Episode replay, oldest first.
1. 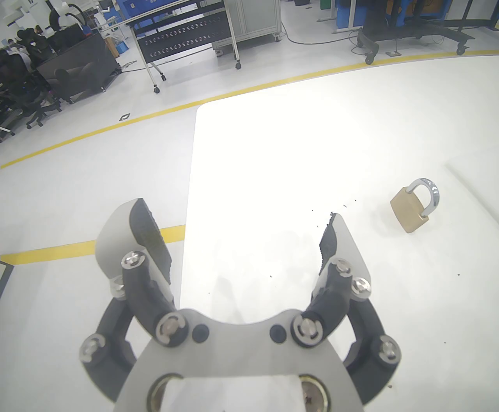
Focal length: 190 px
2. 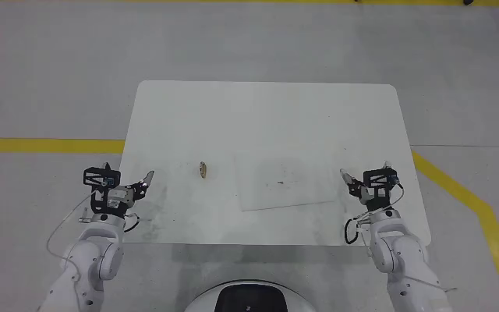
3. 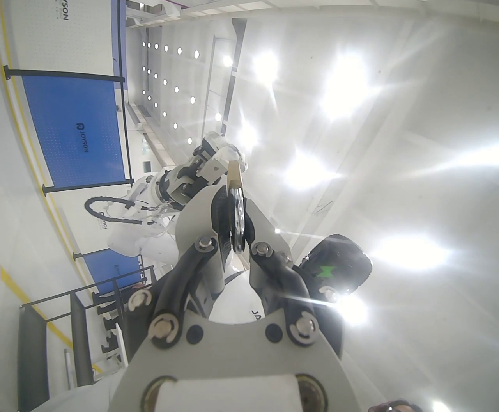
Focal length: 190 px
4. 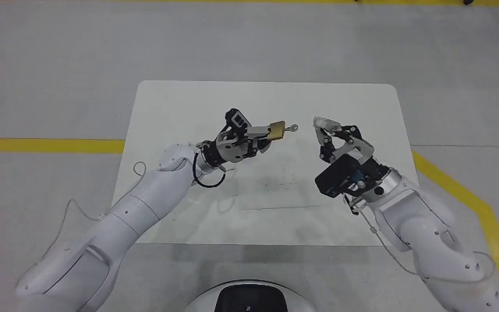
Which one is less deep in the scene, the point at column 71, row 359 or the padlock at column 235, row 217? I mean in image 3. the padlock at column 235, row 217
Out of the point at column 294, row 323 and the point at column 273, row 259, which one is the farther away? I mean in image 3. the point at column 273, row 259
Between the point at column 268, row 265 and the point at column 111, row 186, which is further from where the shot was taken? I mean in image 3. the point at column 111, row 186
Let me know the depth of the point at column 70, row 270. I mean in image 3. around 303.6 cm
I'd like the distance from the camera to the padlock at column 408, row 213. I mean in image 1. around 21.6 cm
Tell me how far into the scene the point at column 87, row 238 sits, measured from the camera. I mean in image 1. around 133.5 cm
